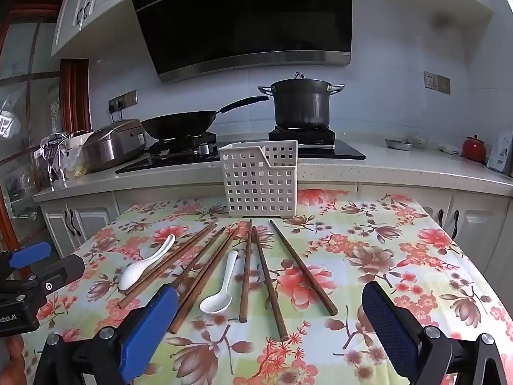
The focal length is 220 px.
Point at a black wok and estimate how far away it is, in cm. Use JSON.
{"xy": [178, 125], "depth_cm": 66.7}
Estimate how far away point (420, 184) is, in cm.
44.5
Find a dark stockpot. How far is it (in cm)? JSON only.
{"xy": [302, 100], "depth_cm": 60.0}
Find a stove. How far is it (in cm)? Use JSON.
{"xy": [193, 149], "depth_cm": 71.8}
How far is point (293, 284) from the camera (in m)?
0.279
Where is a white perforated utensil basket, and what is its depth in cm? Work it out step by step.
Pixel: (259, 172)
Endpoints: (223, 178), (296, 178)
Apparent size = 296 - 223 = 73 px
Physical size ~ 14.3 cm
Distance = focal length * physical size / apparent size = 220 * 14.3 / 73 = 43.1 cm
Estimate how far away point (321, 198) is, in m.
0.518
